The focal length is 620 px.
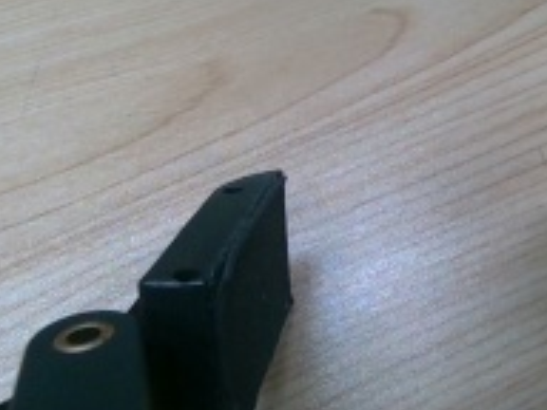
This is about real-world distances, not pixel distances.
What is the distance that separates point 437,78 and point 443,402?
0.067 m

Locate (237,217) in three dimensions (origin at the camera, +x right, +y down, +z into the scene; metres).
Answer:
(-0.004, 0.002, 0.079)

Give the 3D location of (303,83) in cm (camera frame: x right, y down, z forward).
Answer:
(0.7, -2.6, 13.1)

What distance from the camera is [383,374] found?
0.099 meters

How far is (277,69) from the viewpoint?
0.441ft

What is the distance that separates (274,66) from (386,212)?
4.3 cm

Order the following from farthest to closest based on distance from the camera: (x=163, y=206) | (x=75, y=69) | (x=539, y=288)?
(x=75, y=69) > (x=163, y=206) > (x=539, y=288)

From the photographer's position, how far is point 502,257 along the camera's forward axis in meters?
0.105

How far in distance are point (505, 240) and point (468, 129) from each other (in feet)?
0.083

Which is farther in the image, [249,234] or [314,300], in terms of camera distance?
[314,300]

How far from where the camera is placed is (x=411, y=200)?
0.373 ft

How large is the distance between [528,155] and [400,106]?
2.8 cm

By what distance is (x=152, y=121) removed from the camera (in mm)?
133

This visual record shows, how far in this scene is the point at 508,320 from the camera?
99mm

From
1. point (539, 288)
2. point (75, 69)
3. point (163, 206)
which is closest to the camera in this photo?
point (539, 288)

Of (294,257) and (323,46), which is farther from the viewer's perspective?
(323,46)

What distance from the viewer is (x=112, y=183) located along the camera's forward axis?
0.415 ft

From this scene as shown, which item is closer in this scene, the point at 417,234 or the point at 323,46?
the point at 417,234

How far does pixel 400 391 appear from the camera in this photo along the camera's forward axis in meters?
0.097

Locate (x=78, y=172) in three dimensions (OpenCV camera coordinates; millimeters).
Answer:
(-37, -6, 129)

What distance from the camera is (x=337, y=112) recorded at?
0.415ft

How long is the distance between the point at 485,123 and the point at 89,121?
0.081 metres
